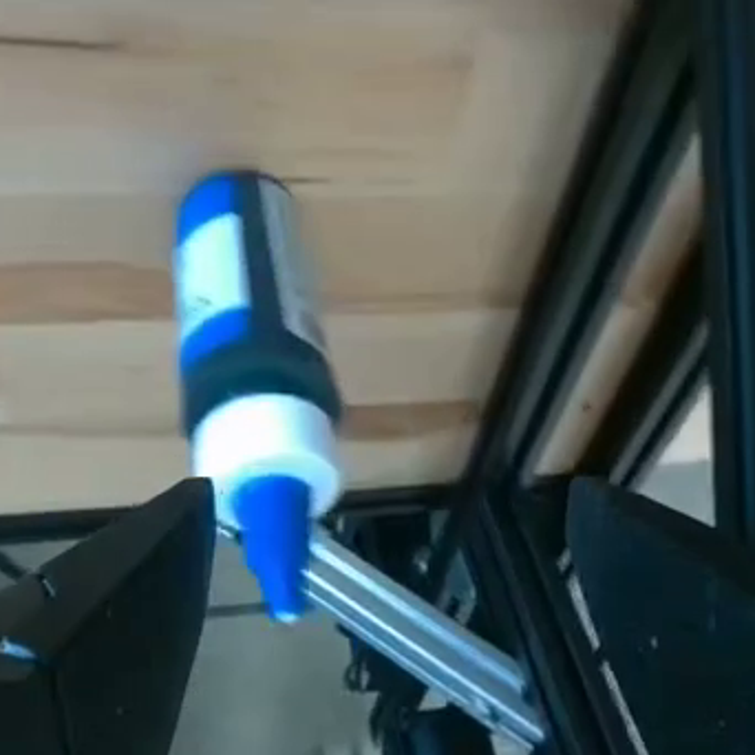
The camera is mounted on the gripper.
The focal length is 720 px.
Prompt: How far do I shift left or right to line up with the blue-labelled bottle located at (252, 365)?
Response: 28 millimetres to the left

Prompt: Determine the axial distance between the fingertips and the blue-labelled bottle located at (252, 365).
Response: 40 millimetres

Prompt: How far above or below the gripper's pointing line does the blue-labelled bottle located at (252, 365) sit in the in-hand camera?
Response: 11 millimetres up

